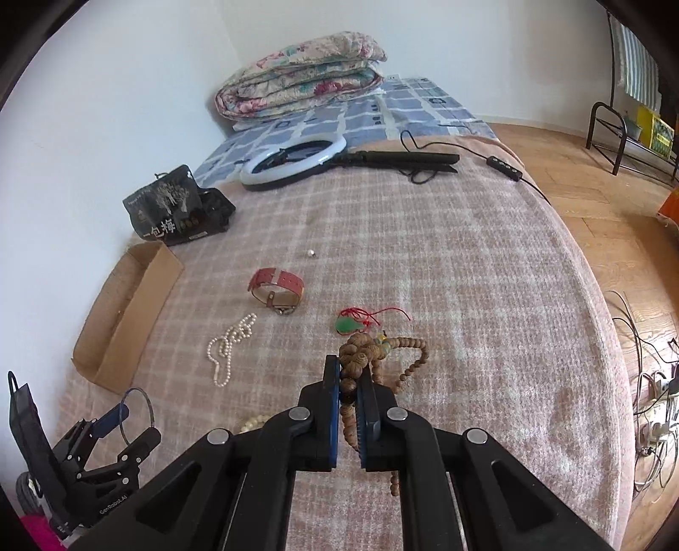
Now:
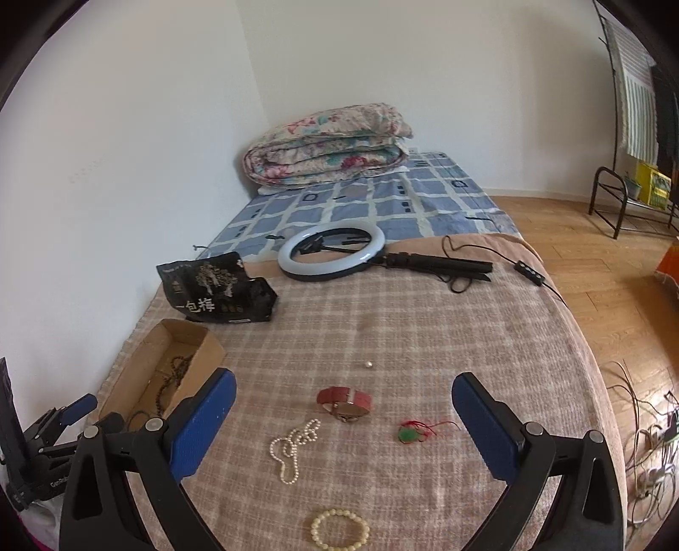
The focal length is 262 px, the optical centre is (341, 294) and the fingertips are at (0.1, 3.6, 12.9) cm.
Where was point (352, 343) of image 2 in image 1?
[297, 236]
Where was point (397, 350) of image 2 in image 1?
[344, 237]
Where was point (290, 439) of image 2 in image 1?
[226, 337]
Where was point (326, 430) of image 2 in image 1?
[262, 325]
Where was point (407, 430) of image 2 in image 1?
[344, 319]
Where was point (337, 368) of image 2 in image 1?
[279, 261]
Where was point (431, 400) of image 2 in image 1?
[377, 286]
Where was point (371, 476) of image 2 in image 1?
[303, 375]
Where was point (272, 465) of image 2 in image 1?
[208, 368]
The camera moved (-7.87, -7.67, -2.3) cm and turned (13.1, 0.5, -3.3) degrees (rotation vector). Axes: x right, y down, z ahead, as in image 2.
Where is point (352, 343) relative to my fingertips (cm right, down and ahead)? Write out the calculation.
Match in image 1: (297, 236)
Lens distortion: small
Corrected for the turn = (297, 236) rotated by (-13.1, -0.5, 3.3) degrees = (297, 294)
Disparity in x = 297 - 352 = -55 px
Pixels from centre = 297 - 341 = -44 px
Depth = (focal length * move right - pixels from centre * move ahead) / disparity = (262 * (-7.87) - (-44) * (-2.3)) / (-55) = (-2061.94 - 101.2) / (-55) = -2163.14 / (-55) = 39.3 cm
Right of the camera = (x - centre x) * depth / focal length = (352 - 341) * 39.3 / 262 = 1.6 cm
Down from the camera = (y - centre y) * depth / focal length = (343 - 294) * 39.3 / 262 = 7.3 cm
From the fingertips = (right, down, depth) - fingertips = (1.6, 7.3, 39.3) - (0.1, 3.6, 12.9) = (1.5, 3.7, 26.4) cm
Would the fingertips close on that exact spot? no
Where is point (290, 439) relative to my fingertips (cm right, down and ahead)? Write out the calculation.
Match in image 1: (226, 337)
Lens distortion: noticeable, but triangulation still works here
Corrected for the turn = (226, 337) rotated by (-13.1, -0.5, 3.3) degrees = (211, 395)
Disparity in x = 211 - 290 = -79 px
Pixels from centre = 211 - 341 = -130 px
Depth = (focal length * move right - pixels from centre * move ahead) / disparity = (262 * (-7.87) - (-130) * (-2.3)) / (-79) = (-2061.94 - 299) / (-79) = -2360.94 / (-79) = 29.9 cm
Right of the camera ≈ -6.7 cm
Down from the camera ≈ 18.9 cm
From the fingertips = (right, down, depth) - fingertips = (-6.7, 18.9, 29.9) - (0.1, 3.6, 12.9) = (-6.8, 15.3, 17.0) cm
Would the fingertips close on that exact spot? no
